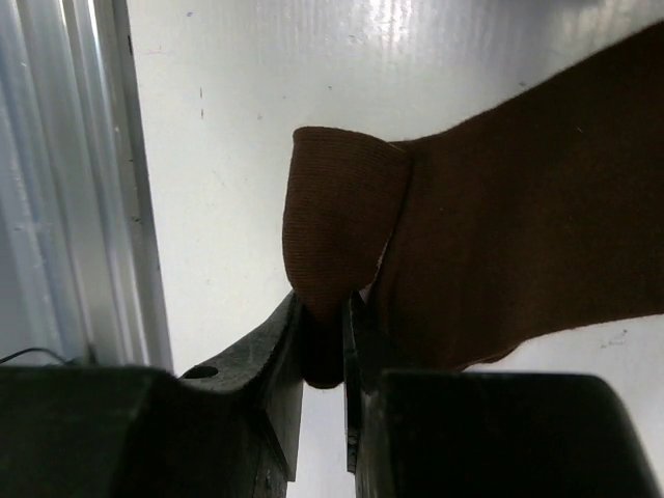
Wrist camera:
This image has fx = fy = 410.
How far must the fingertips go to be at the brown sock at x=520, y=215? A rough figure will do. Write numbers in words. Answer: seven centimetres
